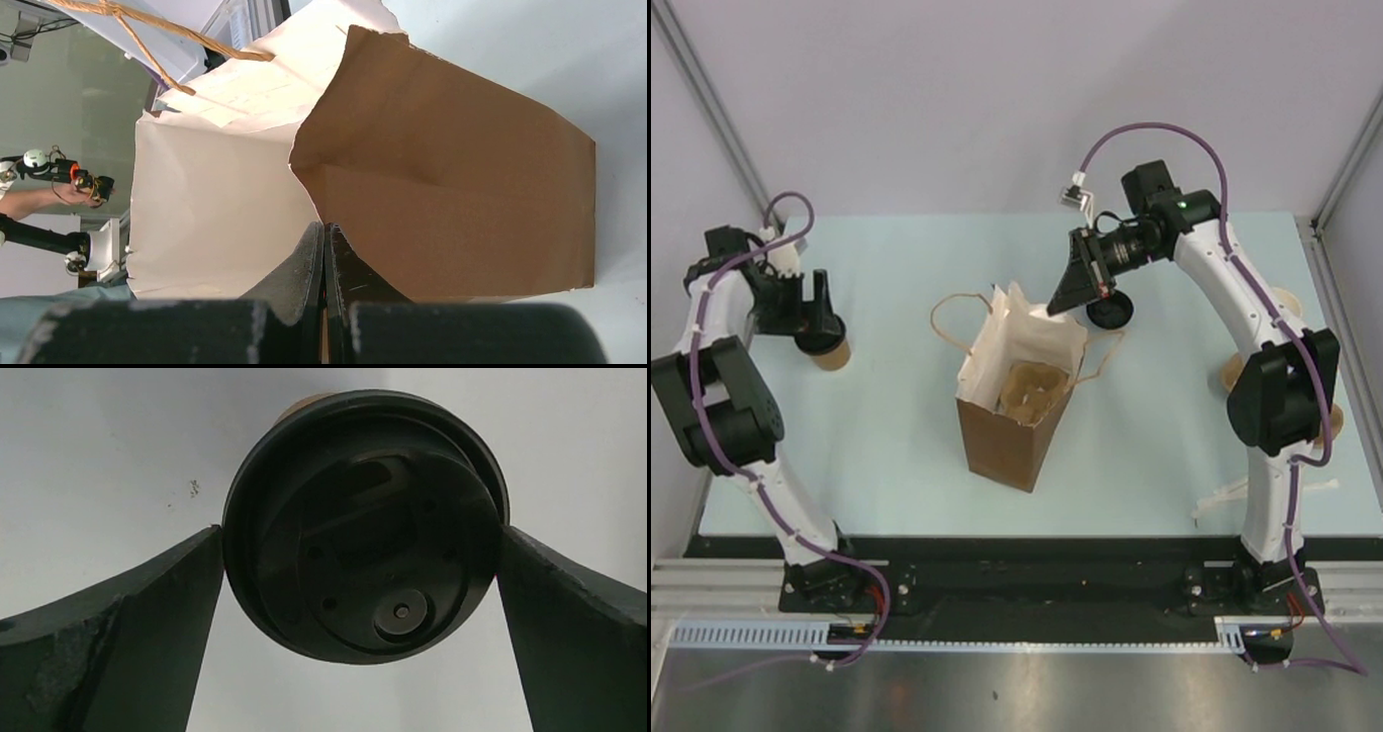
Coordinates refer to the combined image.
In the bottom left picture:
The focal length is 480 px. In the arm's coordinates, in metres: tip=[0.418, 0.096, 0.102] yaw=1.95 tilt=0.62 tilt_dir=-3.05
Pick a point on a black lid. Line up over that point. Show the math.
Black lid: at (360, 528)
Spot straight below the gripper: (357, 538)
Offset right in the picture ≈ -0.003 m
Offset up in the picture ≈ 0.010 m
Picture right, in the arm's axes = (cos(yaw), sin(yaw)) = (cos(1.95), sin(1.95)) = (-0.370, 0.929)
Picture up, in the arm's axes = (-sin(yaw), cos(yaw)) = (-0.929, -0.370)
Move = offset right × picture right + offset up × picture up = -0.003 × (-0.370, 0.929) + 0.010 × (-0.929, -0.370) = (-0.008, -0.006) m
New position = tip + move = (0.418, 0.096) + (-0.008, -0.006) = (0.410, 0.090) m
Distance to move = √((-0.008)² + (-0.006)²) = 0.010 m
Lined up before the move (within 0.02 m)? 0.010 < 0.02, so yes
